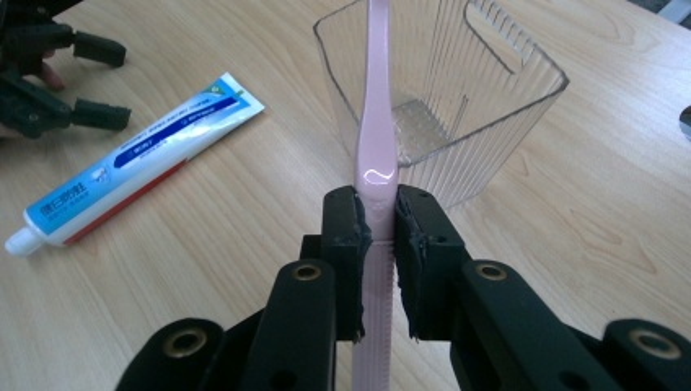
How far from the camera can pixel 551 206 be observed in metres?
0.257

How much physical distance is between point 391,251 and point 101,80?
1.257 ft

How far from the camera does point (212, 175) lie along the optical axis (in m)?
0.294

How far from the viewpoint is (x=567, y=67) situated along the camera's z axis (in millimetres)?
308

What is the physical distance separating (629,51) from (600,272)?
8.25 inches

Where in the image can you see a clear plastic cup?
(479, 106)

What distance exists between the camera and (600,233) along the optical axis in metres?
0.246

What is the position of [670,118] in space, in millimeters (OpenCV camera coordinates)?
(258, -61, 279)

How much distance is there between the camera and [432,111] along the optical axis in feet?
0.977

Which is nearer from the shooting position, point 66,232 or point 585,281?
point 585,281

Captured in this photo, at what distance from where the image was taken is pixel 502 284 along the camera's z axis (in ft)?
0.219

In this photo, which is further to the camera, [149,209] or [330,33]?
[149,209]

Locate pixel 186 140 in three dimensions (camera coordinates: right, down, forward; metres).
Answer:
(-0.127, -0.044, 0.285)

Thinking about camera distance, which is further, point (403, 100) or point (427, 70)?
point (403, 100)

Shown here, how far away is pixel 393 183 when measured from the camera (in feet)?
0.319

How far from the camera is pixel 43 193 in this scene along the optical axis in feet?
0.988

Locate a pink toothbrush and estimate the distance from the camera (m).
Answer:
[375,123], 0.104 m

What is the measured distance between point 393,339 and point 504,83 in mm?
170

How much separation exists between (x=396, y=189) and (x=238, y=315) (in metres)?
0.188
